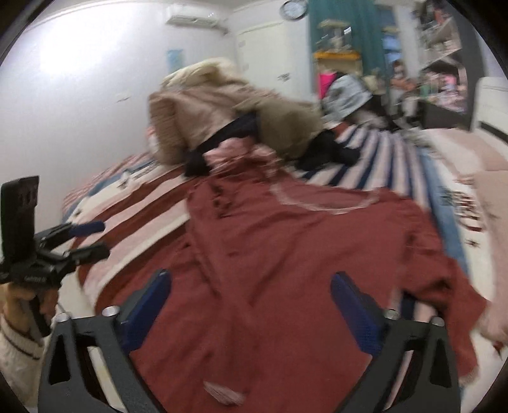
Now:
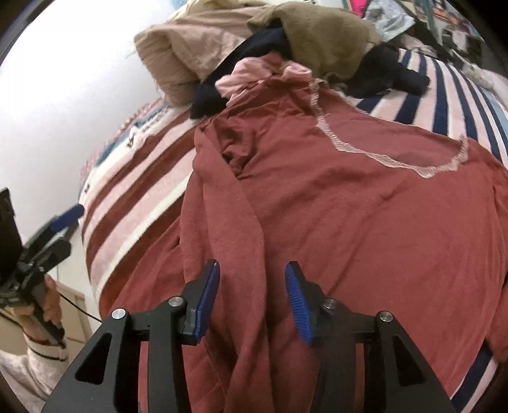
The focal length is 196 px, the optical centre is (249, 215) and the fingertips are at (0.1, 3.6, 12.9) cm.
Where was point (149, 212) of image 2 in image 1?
[155, 232]
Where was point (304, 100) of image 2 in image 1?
[264, 173]
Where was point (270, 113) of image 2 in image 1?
[243, 180]
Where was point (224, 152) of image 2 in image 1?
[215, 200]
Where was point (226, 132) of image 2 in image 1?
[215, 188]
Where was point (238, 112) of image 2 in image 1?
[222, 176]
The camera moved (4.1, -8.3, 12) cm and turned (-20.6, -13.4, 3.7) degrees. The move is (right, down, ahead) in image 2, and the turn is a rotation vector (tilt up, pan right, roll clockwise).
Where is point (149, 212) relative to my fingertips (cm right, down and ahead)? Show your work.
Match in image 1: (155, 232)
Lens distortion: small
Corrected for the turn = (155, 232) rotated by (20.6, 13.4, -3.7) degrees = (204, 166)
Shift in x = 204 - 149 = 55 px
Pixels from centre = 204 - 249 = -45 px
Depth = (focal length · move right - pixels from centre · move ahead) / shift = (196 · 4.1 - (-45) · 12) / 55 = (803.6 - (-540)) / 55 = 1343.6 / 55 = 24.4 cm
Right of the camera ≈ -13.6 cm
Down from the camera ≈ -0.5 cm
From the fingertips = (right, down, depth) - fingertips = (-13.6, -0.5, 24.4) - (0.1, 3.6, 12.9) = (-13.7, -4.1, 11.5) cm
Is that point where the fingertips would close? no
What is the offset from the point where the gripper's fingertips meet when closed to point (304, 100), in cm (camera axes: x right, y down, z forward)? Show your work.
Match in image 1: (264, 173)
Lens distortion: too large to triangulate
Depth ≈ 24.9 cm
Right of the camera ≈ 8.2 cm
Down from the camera ≈ -17.4 cm
From the fingertips = (right, down, depth) - fingertips = (8.2, -17.4, 24.9) - (0.1, 3.6, 12.9) = (8.1, -21.0, 12.0) cm
Is that point where the fingertips would close? no
